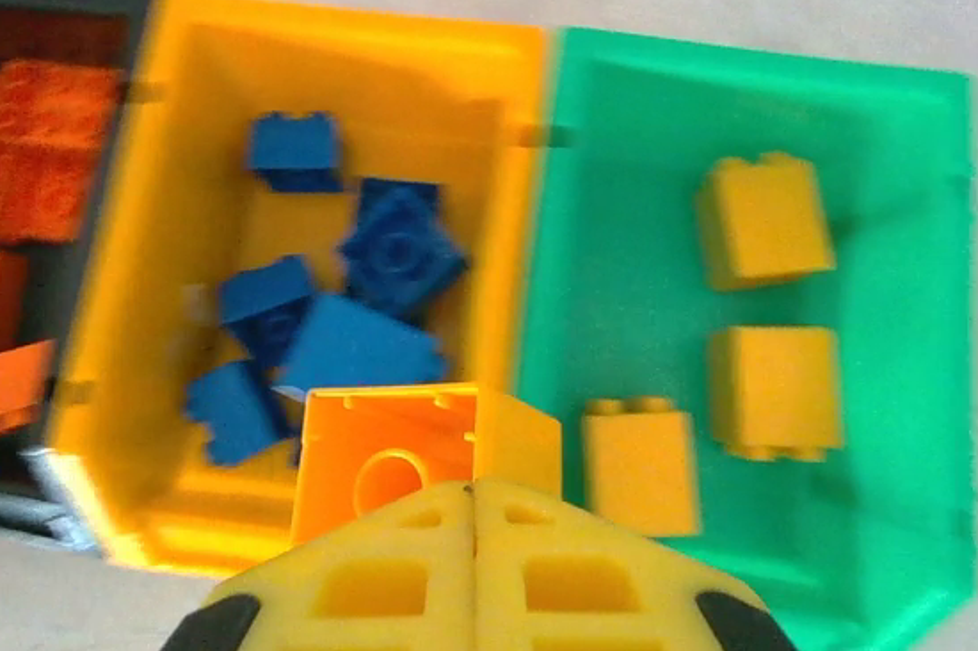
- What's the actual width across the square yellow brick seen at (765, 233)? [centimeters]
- Roughly 4.1 centimeters
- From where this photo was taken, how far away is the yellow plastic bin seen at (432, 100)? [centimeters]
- Roughly 23.9 centimeters
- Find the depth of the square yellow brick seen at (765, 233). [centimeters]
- Roughly 23.5 centimeters
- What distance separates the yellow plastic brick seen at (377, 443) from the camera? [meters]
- Roughly 0.119 meters
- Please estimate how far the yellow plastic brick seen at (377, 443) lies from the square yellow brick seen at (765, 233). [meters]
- Roughly 0.170 meters
